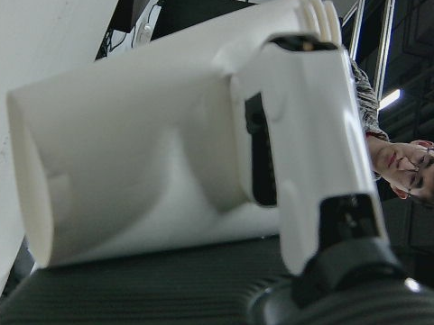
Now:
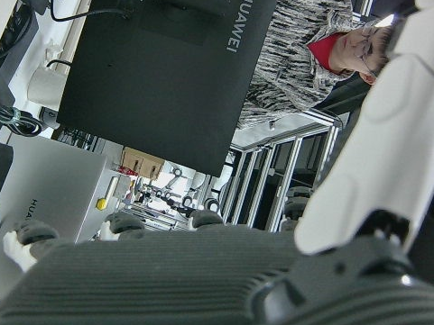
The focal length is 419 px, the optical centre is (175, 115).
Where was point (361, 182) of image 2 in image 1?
moved
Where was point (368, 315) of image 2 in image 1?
on the gripper
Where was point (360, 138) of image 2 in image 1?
moved
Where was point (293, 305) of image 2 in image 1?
on the gripper
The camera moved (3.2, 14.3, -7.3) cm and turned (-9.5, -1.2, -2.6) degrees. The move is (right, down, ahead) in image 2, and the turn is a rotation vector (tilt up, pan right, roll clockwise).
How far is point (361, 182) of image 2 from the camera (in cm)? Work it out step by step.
Same point in image 1: it moved, so can't triangulate
Estimated depth ≈ 11.3 cm
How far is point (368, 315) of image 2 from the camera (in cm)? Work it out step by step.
Same point in image 1: it moves with the camera, so can't triangulate
Estimated depth ≈ 8.3 cm
